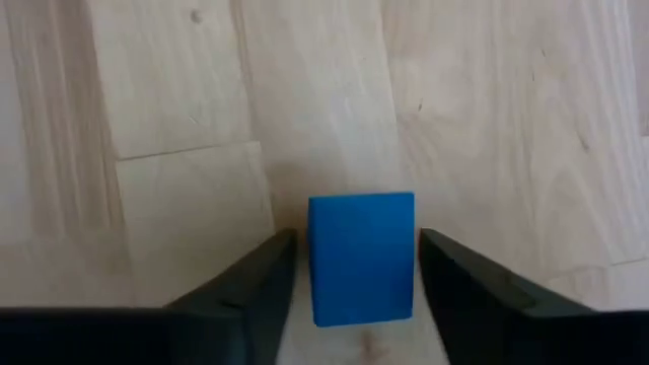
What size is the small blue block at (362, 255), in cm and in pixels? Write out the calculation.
Physical size: about 3.6 cm
Endpoints: (360, 194), (366, 322)
Size in the image = sqrt((366 - 360)^2 + (322 - 194)^2) = 128 px
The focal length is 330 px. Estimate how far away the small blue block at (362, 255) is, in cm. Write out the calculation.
Depth = focal length * physical size / size in the image = 330 * 3.6 / 128 = 9.3 cm
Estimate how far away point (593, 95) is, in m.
0.123
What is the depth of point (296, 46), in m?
0.111
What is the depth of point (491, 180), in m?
0.119
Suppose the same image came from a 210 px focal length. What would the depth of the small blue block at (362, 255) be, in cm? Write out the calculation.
Depth = focal length * physical size / size in the image = 210 * 3.6 / 128 = 5.9 cm
